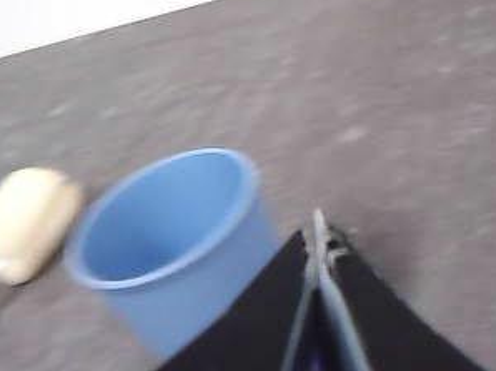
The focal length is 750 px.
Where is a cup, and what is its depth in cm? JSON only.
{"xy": [173, 243], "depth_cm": 35.6}
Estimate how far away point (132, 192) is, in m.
0.342
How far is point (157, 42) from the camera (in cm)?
80.3
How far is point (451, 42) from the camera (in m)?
0.567
